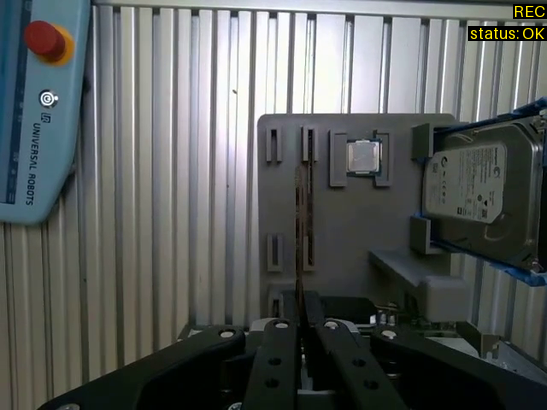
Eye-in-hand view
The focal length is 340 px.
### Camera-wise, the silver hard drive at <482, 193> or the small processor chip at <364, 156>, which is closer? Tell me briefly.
The silver hard drive is the nearer one.

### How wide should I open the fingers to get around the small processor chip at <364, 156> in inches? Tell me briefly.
Best guess: 1.3 inches.

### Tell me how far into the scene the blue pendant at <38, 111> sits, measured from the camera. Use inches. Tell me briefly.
Around 12.4 inches.

